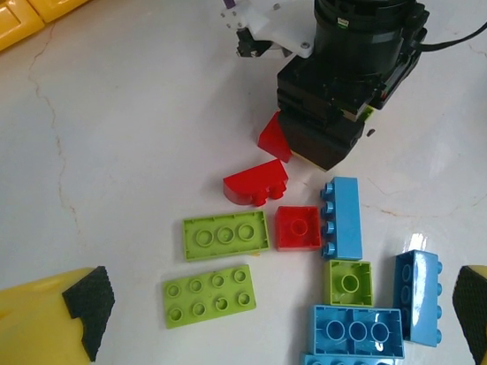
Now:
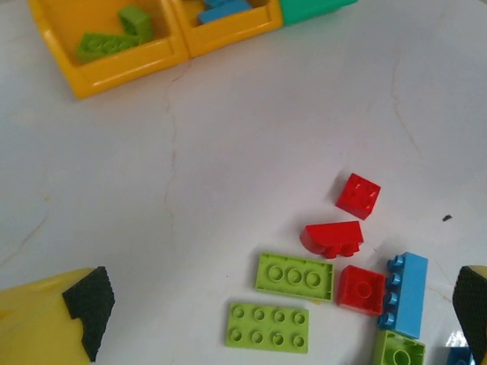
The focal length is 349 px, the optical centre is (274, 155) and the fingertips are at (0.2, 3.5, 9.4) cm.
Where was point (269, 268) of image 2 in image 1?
[196, 234]
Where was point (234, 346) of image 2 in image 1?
[176, 326]
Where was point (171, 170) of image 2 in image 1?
[59, 159]
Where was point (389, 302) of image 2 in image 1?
[327, 232]
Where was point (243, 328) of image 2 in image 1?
[181, 304]
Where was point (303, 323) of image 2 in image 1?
[245, 280]
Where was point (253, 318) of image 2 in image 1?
[190, 291]
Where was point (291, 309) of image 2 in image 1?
[229, 269]
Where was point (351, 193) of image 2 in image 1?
[267, 131]
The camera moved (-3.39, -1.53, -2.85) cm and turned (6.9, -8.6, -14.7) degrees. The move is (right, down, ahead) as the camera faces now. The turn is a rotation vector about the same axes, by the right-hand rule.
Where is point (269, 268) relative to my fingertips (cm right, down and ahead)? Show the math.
In image 1: (196, 234)
Lens distortion: small
With the camera's turn undone = (196, 234) rotated by (-6.9, 8.6, 14.7) degrees = (225, 260)
Shift in x = 225 − 269 = -44 px
Pixels from centre = 225 − 274 = -49 px
Depth = (focal length × move right − pixels from centre × move ahead) / shift = (349 × (-3.39) − (-49) × (-2.85)) / (-44) = (-1183.11 − 139.65) / (-44) = -1322.76 / (-44) = 30.1 cm
Right of the camera = (x − centre x) × depth / focal length = (269 − 274) × 30.1 / 349 = -0.4 cm
Down from the camera = (y − centre y) × depth / focal length = (268 − 155) × 30.1 / 349 = 9.7 cm
From the fingertips = (right, down, depth) − fingertips = (-0.4, 9.7, 30.1) − (0.2, 3.5, 9.4) = (-0.6, 6.2, 20.7) cm
Between the fingers? no
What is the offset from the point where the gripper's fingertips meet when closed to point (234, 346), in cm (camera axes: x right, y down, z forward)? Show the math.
In image 1: (176, 326)
Lens distortion: small
With the camera's turn undone = (176, 326) rotated by (-6.9, 8.6, 14.7) degrees = (180, 347)
Shift in x = 180 − 234 = -54 px
Pixels from centre = 180 − 274 = -94 px
Depth = (focal length × move right − pixels from centre × move ahead) / shift = (349 × (-3.39) − (-94) × (-2.85)) / (-54) = (-1183.11 − 267.9) / (-54) = -1451.01 / (-54) = 26.9 cm
Right of the camera ≈ -3.1 cm
Down from the camera ≈ 15.0 cm
From the fingertips = (right, down, depth) − fingertips = (-3.1, 15.0, 26.9) − (0.2, 3.5, 9.4) = (-3.3, 11.5, 17.5) cm
Between the fingers? no
